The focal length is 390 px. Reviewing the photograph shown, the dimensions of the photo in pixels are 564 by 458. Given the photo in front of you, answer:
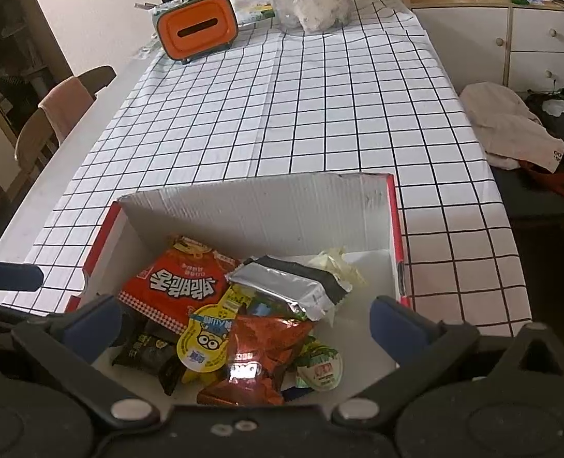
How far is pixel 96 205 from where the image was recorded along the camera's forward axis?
55.9 cm

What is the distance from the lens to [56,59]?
2.545 meters

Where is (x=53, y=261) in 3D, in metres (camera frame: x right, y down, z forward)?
(-0.333, 0.052, 0.493)

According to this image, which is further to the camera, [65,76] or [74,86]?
[65,76]

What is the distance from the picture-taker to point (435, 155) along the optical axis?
480 mm

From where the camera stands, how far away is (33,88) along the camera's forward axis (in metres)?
2.918

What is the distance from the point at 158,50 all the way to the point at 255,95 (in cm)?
51.3

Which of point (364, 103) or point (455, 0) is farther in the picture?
point (455, 0)

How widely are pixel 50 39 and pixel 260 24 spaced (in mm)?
2490

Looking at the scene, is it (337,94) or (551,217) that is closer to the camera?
(337,94)

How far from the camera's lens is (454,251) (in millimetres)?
380

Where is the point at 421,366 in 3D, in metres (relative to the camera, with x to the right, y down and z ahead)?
(0.029, 0.028, 0.071)

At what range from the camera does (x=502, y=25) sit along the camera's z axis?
0.807 metres

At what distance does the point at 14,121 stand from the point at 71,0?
2.465 meters

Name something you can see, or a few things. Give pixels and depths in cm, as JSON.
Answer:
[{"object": "checked tablecloth", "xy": [281, 116], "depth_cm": 61.2}]

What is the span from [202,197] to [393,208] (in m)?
0.183

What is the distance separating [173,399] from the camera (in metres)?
0.322

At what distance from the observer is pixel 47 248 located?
1.692 feet
